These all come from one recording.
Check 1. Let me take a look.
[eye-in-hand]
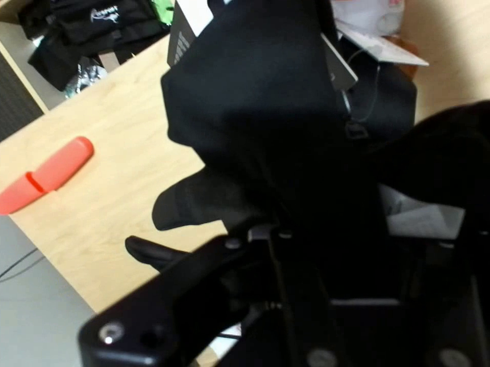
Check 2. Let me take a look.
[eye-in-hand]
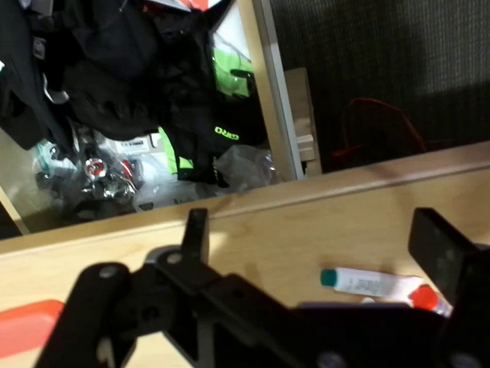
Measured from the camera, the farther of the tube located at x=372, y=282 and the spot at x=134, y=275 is the tube located at x=372, y=282.
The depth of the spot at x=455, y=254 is 5.1 in.
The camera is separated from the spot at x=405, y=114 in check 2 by 38.6 in.
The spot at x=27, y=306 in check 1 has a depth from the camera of 50.8 in.
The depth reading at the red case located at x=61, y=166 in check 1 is 22.3 in.
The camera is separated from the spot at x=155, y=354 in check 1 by 3.3 in.
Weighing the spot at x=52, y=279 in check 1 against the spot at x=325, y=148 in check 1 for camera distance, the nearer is the spot at x=325, y=148 in check 1.
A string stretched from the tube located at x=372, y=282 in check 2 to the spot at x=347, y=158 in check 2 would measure 32.7 in.
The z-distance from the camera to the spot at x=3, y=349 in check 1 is 44.8 in.
